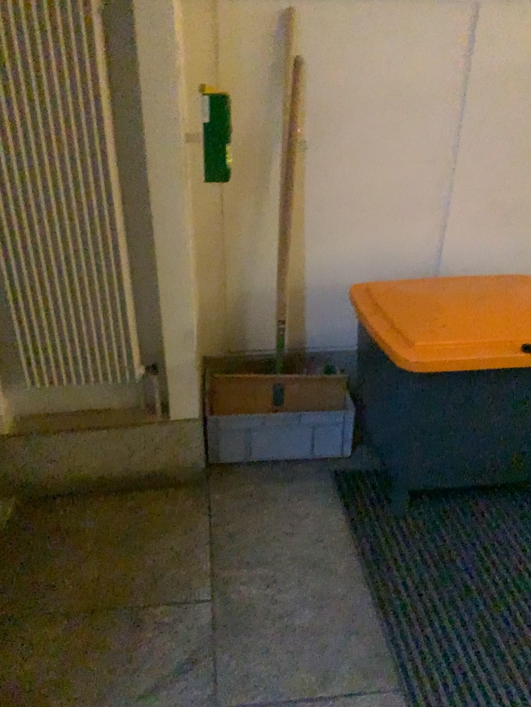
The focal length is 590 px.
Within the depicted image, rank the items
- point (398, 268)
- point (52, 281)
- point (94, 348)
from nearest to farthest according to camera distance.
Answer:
point (52, 281), point (94, 348), point (398, 268)

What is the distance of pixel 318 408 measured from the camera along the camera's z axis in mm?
2316

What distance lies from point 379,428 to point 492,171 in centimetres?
114

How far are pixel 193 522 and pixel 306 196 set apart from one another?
1294 millimetres

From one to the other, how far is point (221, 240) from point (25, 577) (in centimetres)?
139

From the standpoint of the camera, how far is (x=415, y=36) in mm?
2062

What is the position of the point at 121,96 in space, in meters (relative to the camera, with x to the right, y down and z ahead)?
(-0.42, -0.73, 1.72)

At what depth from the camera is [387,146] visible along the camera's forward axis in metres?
2.23

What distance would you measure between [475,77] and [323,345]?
1.19 metres

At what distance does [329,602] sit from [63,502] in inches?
40.2

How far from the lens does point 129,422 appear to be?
7.09ft

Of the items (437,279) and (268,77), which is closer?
(268,77)

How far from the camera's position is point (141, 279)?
6.34 feet

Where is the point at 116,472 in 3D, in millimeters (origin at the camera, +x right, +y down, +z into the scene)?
(-553, 473, 2191)

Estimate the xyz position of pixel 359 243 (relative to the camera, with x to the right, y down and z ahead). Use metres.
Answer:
(0.39, -0.42, 2.40)

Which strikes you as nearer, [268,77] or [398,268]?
[268,77]

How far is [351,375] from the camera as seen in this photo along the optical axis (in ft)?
7.52

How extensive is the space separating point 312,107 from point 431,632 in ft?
5.83

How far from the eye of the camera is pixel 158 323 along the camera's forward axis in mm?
2012

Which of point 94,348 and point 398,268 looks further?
point 398,268

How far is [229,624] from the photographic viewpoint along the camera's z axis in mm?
1691

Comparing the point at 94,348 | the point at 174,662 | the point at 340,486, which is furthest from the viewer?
the point at 340,486

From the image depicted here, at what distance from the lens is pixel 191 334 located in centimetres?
224
